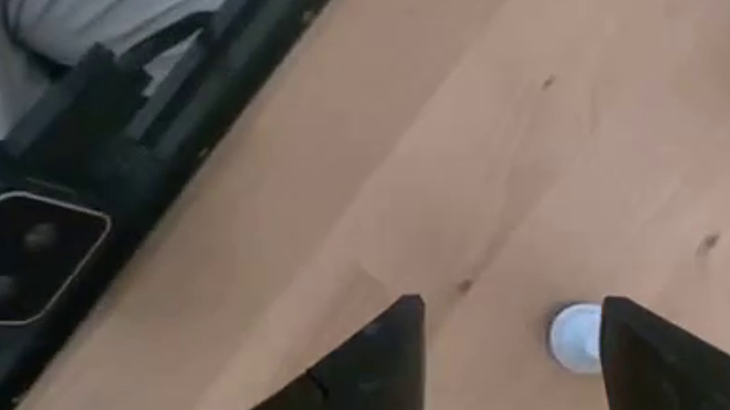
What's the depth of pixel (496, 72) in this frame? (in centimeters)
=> 19.7
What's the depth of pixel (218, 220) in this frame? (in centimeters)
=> 21.0
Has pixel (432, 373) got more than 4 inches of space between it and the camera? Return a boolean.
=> True
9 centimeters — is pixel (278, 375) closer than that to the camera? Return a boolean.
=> False
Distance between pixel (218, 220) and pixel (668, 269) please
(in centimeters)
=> 14.4
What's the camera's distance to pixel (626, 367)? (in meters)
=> 0.087
